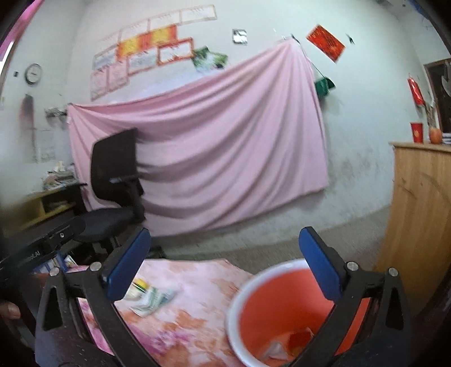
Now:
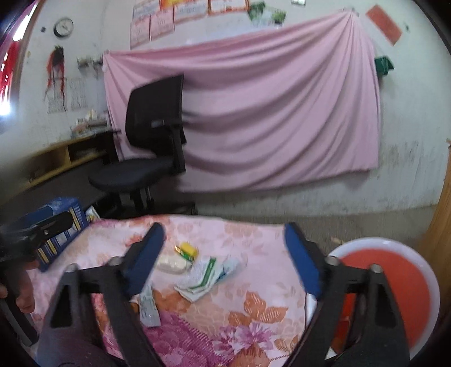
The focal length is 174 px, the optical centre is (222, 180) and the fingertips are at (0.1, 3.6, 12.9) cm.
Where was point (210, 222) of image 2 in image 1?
[158, 263]
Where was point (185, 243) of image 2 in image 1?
[139, 280]
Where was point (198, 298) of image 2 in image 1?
[145, 314]
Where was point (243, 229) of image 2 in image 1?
[183, 266]
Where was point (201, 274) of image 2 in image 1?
[148, 299]
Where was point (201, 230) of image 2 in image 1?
[151, 269]
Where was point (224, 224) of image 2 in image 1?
[168, 264]
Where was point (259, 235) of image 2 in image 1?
[194, 269]
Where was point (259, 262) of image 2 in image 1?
[190, 290]
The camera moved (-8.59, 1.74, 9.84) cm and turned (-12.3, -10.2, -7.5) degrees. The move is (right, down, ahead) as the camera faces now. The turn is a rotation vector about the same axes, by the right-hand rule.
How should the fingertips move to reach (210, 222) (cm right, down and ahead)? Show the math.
Match in image 1: (158, 263)
Lens distortion: too large to triangulate
Estimated depth: about 35.0 cm
Right of the camera: about -2.5 cm
Down from the camera: about 8.8 cm
Offset = (right, down, depth) - fingertips = (-2.5, 8.8, 35.0) - (0.1, 3.6, 12.9) = (-2.6, 5.2, 22.1) cm
Between the fingers? no
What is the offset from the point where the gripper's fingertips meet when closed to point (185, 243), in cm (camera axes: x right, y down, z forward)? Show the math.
Match in image 1: (139, 280)
Lens distortion: too large to triangulate
Estimated depth: about 28.2 cm
Right of the camera: about -6.4 cm
Down from the camera: about 11.0 cm
Offset = (right, down, depth) - fingertips = (-6.4, 11.0, 28.2) - (0.1, 3.6, 12.9) = (-6.5, 7.4, 15.3) cm
Between the fingers? no
